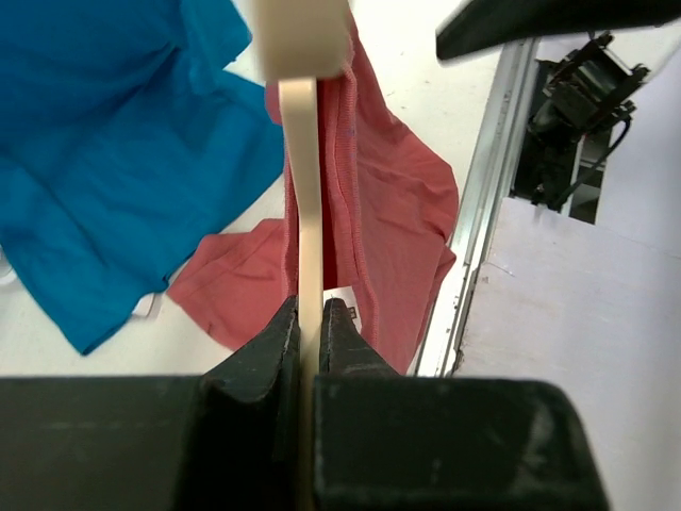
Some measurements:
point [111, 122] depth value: 542 millimeters
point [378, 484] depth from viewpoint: 30 millimeters
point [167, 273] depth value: 493 millimeters
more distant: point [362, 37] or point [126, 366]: point [362, 37]
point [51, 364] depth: 488 millimeters
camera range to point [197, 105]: 547 millimeters
